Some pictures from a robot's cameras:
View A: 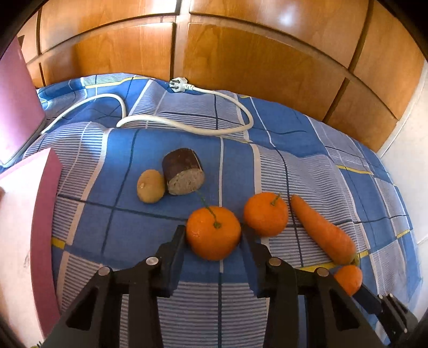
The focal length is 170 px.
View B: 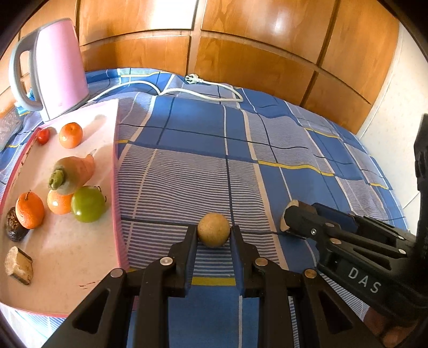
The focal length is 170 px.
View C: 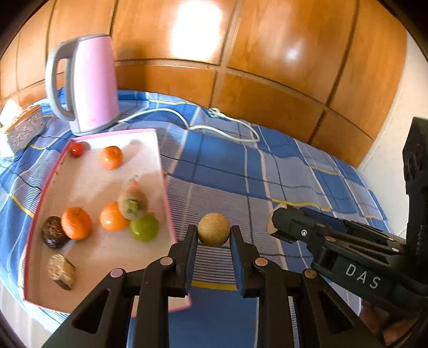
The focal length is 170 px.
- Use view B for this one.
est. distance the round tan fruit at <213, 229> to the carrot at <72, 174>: 10.8 cm
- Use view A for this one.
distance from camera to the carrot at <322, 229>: 13.0 cm
